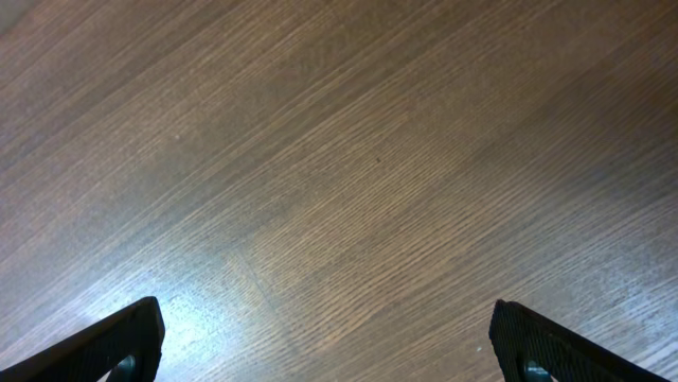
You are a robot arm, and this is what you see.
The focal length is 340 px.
Q: Can you tell me whether the surface at (19, 93) or the surface at (385, 318) is closer to the camera?
A: The surface at (385, 318), I think.
Q: How far away does the surface at (502, 129) sit from the point where this was shot, in centimetres?
A: 24.5 cm from the camera.
Q: What depth would a depth sensor at the camera report for the surface at (321, 270), in centimetres?
A: I'd estimate 25.9 cm.
Q: Where along the depth axis is the surface at (394, 305), counting from the camera, in centimetres?
A: Estimated at 25.1 cm.
Q: Camera-to-surface at (655, 211) range, in centimetres?
A: Estimated at 22.8 cm.
